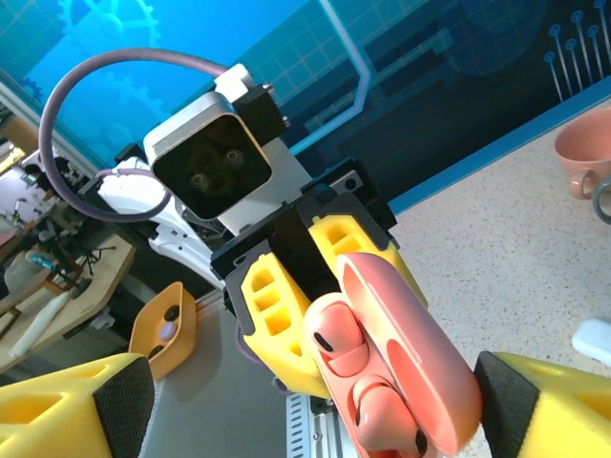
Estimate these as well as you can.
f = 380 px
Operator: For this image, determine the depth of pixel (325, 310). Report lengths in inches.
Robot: about 4.6 inches
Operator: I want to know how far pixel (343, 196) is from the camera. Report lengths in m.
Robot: about 0.169 metres
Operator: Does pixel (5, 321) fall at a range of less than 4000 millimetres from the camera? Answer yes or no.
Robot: yes
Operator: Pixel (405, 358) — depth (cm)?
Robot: about 9.4 centimetres
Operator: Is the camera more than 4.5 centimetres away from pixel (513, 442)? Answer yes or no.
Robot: yes
